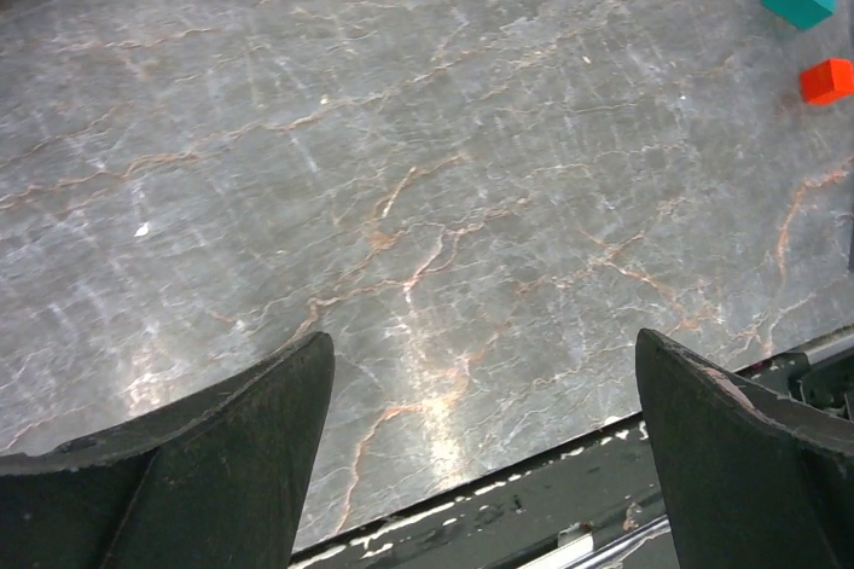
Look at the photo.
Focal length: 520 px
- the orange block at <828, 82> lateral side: right
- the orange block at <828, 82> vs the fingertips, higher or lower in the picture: higher
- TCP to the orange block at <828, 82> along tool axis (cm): 28.8
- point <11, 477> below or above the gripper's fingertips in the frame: below
